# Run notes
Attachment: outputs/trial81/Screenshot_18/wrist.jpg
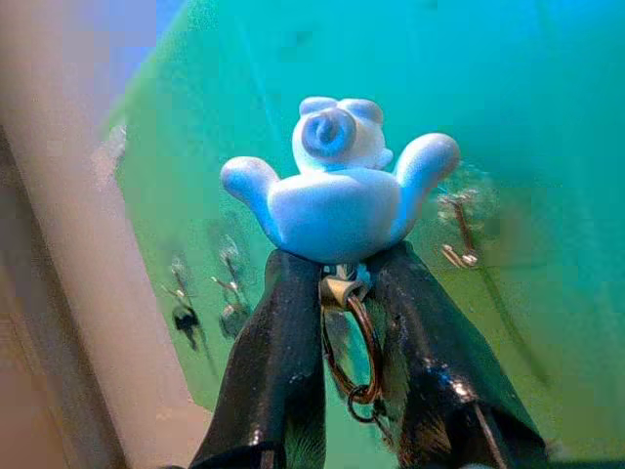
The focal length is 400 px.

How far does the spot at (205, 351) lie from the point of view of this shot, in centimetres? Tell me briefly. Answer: It's about 35.6 centimetres away.
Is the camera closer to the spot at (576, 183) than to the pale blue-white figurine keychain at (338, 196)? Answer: Nope.
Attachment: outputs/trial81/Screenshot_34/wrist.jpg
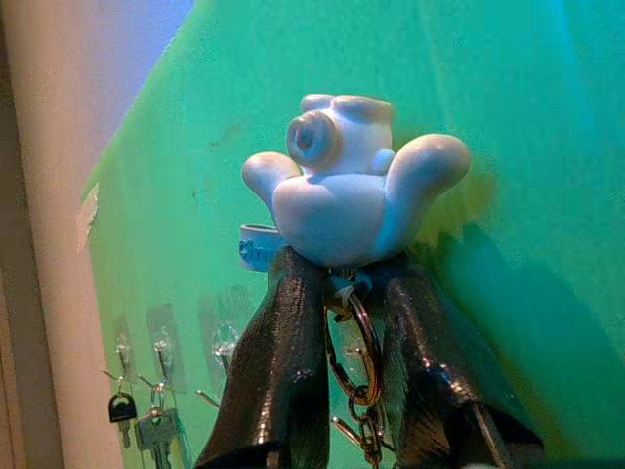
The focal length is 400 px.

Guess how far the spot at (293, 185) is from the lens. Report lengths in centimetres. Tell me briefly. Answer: About 8.8 centimetres from the camera.
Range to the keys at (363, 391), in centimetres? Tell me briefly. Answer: It's 9.3 centimetres away.
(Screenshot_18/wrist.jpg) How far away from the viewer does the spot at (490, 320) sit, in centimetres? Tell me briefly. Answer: 14.3 centimetres, roughly.
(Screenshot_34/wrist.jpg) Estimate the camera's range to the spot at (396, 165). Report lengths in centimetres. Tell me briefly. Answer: It's about 7.9 centimetres away.
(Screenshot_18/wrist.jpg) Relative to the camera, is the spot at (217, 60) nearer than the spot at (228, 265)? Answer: Yep.
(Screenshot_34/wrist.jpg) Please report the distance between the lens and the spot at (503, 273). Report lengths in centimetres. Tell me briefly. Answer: Close to 8.4 centimetres.
